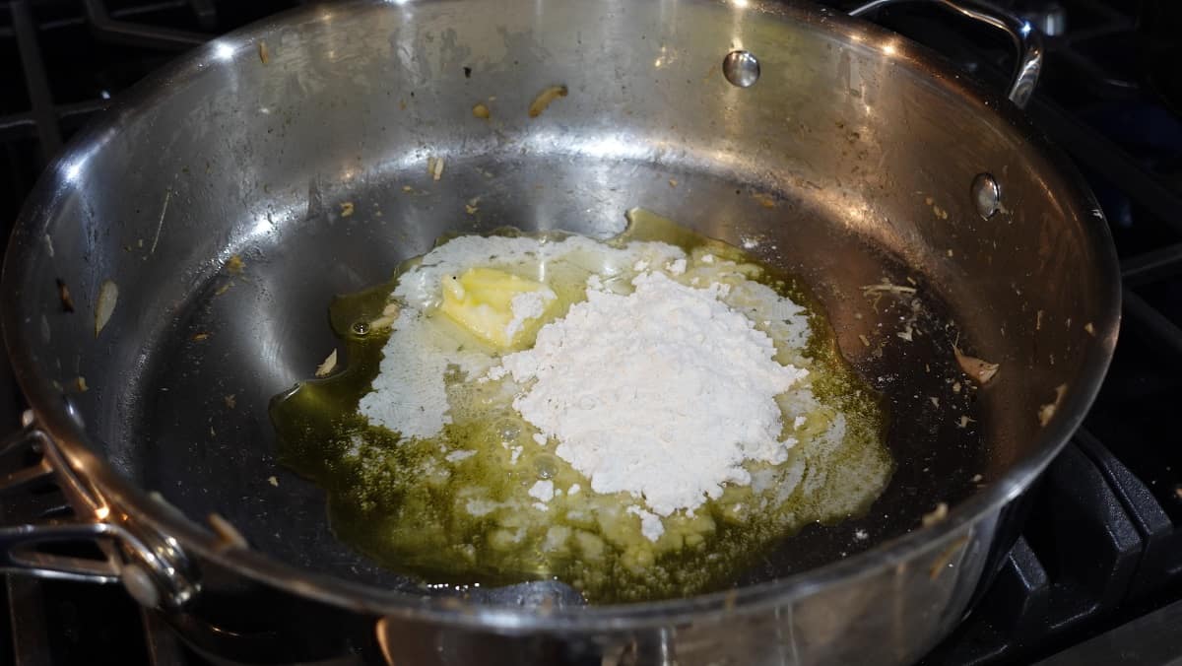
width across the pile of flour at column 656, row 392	80mm
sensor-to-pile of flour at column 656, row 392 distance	428mm
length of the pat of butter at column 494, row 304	29mm
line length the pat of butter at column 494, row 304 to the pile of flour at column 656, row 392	57mm
